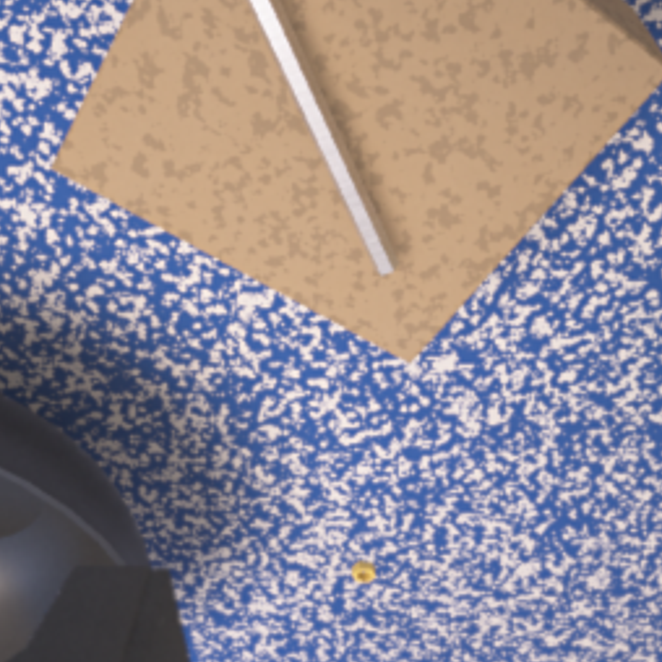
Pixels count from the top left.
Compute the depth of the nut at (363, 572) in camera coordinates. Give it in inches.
approx. 16.6 in
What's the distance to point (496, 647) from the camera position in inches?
approx. 17.9 in
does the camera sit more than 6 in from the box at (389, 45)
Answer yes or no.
yes
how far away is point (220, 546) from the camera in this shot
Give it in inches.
approx. 16.3 in
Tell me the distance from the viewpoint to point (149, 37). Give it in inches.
approx. 9.1 in
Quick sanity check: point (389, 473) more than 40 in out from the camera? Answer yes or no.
no
